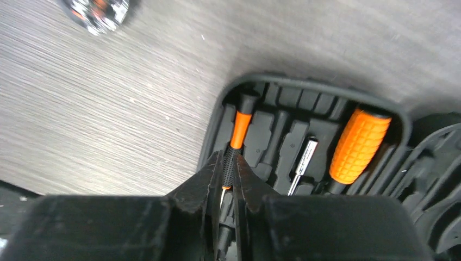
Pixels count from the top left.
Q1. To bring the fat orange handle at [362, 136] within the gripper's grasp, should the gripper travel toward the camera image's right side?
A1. yes

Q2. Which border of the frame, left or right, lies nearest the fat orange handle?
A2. right

